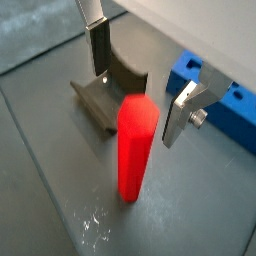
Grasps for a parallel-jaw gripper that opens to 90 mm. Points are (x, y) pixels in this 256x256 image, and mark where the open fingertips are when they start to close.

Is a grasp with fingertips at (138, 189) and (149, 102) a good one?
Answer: Yes

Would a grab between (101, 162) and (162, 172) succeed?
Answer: No

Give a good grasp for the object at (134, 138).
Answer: [[108, 131], [163, 144]]

